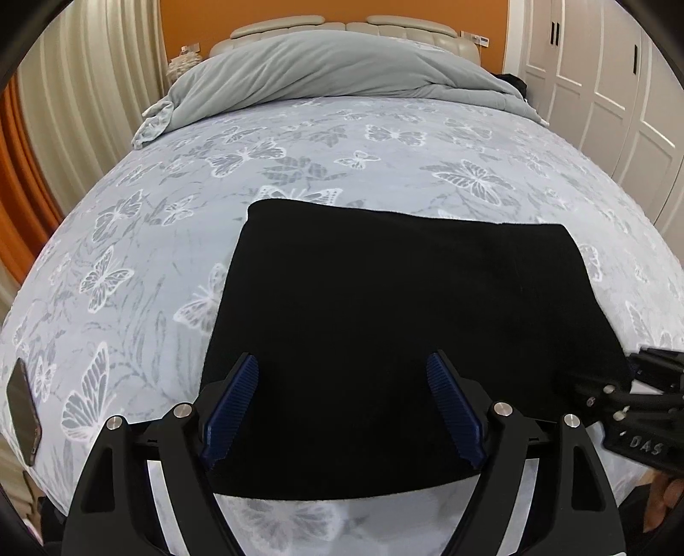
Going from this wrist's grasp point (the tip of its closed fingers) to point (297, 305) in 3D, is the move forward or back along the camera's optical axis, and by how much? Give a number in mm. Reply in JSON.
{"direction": "forward", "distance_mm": 46}

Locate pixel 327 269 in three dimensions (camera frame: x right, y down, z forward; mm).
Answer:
(-11, -13, 193)

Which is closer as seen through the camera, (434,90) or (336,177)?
(336,177)

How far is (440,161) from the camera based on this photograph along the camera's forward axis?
37.5cm

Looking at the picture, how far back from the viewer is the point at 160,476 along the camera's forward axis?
0.116 metres

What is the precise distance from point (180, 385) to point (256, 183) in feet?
0.925

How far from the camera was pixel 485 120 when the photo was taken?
636 millimetres

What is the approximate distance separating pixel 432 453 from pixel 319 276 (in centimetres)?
14.0

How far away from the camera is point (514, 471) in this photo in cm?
4.2

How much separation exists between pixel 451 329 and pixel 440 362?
0.211ft

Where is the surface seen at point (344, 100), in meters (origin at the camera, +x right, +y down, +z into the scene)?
(0.003, -0.603, 0.700)

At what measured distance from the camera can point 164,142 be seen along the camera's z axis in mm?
585

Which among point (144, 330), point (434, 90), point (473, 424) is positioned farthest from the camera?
point (434, 90)

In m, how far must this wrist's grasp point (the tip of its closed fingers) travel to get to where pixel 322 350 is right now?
0.031

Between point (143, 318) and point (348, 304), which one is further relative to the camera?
point (143, 318)

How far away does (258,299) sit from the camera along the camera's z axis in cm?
17.9

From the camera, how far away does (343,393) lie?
0.473ft

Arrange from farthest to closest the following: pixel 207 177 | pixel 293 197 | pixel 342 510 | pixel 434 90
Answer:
pixel 434 90
pixel 207 177
pixel 293 197
pixel 342 510

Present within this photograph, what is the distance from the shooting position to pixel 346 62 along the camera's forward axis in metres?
0.629

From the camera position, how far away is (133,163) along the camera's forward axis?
0.513 m

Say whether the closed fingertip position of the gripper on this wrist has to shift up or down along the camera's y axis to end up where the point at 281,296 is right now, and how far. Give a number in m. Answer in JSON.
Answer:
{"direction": "up", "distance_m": 0.029}

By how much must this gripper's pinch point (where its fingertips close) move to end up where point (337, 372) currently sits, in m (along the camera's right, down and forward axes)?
(-0.003, 0.015, 0.021)

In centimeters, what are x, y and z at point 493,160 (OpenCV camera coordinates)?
(28.4, -24.0, 40.0)

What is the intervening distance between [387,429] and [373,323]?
0.068 metres

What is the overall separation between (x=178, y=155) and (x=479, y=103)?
3.597 ft

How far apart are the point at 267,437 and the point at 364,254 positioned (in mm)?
144

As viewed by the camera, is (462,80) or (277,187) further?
(462,80)
